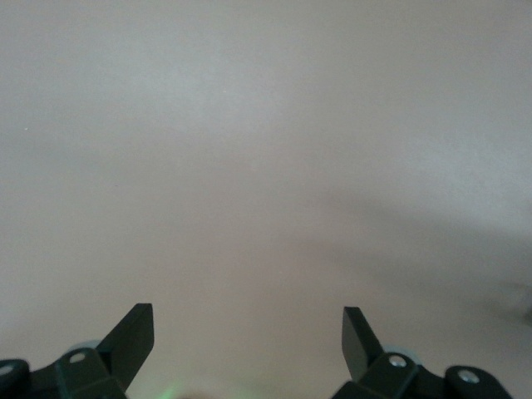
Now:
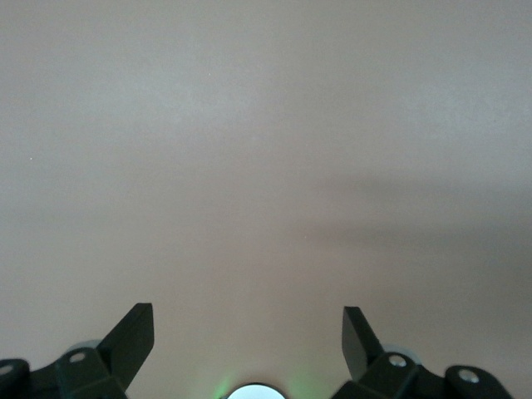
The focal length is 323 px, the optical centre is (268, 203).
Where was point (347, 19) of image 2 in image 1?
[373, 73]
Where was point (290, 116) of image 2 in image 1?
[295, 152]
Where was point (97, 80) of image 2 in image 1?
[113, 69]
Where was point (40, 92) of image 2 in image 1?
[52, 66]
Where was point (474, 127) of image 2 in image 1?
[470, 207]
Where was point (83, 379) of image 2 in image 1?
on the gripper
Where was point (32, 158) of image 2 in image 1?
[28, 128]
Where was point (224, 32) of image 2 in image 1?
[250, 55]
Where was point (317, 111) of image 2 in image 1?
[323, 154]
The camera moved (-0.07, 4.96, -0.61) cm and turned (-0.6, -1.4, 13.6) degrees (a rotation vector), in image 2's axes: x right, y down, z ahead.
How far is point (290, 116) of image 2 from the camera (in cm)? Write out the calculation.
In image 1: (295, 152)
Lens distortion: small
Corrected for the turn = (295, 152) rotated by (0.6, 1.4, -13.6) degrees = (290, 143)
Parallax in y = 143 - 116 = 27 px
Pixels from centre = 143 - 203 = -60 px
Depth = (focal length × move down - pixels from centre × move ahead) / parallax = (323 × 4.96 - (-60) × (-0.61)) / 27 = (1602.08 - 36.6) / 27 = 1565.48 / 27 = 58.0 cm
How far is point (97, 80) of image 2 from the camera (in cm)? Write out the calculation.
In image 1: (113, 69)
Lens distortion: small
Corrected for the turn = (113, 69) rotated by (0.6, 1.4, -13.6) degrees = (95, 106)
Parallax in y = 106 - 80 = 26 px
Pixels from centre = 106 - 203 = -97 px
Depth = (focal length × move down - pixels from centre × move ahead) / parallax = (323 × 4.96 - (-97) × (-0.61)) / 26 = (1602.08 - 59.17) / 26 = 1542.91 / 26 = 59.3 cm
